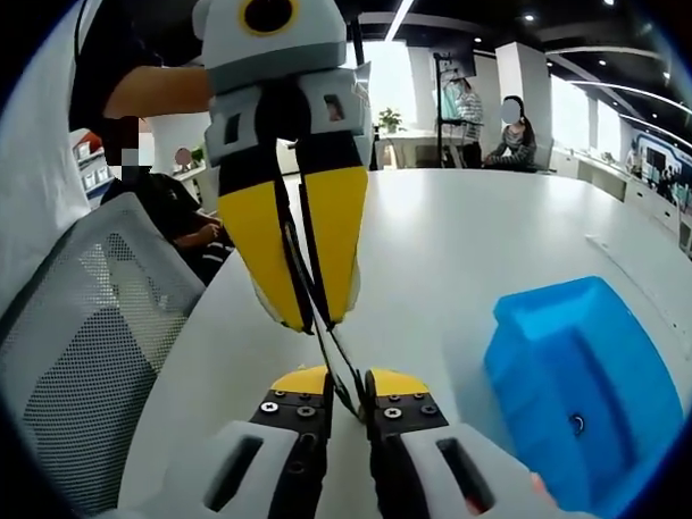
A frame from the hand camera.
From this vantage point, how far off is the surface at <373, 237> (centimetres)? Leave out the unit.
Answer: 30.7
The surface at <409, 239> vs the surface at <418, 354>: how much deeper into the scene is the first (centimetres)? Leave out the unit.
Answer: 14.2
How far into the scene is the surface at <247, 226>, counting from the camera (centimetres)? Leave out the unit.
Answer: 8.3
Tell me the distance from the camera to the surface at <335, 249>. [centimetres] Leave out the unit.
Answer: 8.6
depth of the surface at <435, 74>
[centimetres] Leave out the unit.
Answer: 132.2
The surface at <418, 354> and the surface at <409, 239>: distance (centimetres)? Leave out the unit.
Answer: 17.2
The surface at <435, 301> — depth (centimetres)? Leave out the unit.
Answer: 19.7
